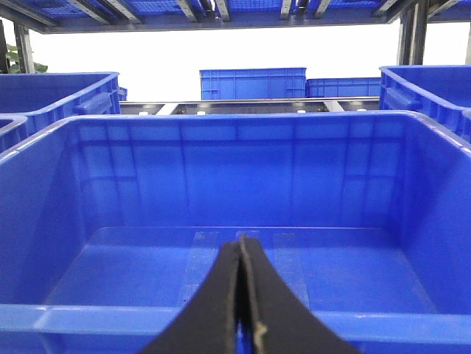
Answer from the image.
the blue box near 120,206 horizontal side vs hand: left
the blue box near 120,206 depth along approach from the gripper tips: 0.34 m
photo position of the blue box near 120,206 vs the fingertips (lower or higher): higher
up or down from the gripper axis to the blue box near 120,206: down
